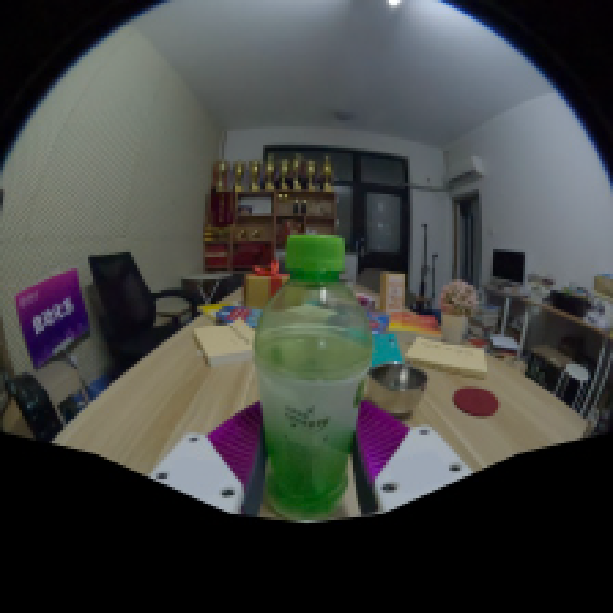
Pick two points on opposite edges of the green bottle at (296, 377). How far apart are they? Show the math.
True size ≈ 4.4 cm
Edges: (258, 377), (365, 377)
Size in the image = 365 - 258 = 107 px
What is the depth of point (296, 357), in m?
0.087
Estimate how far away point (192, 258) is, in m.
2.759
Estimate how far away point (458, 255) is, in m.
3.384
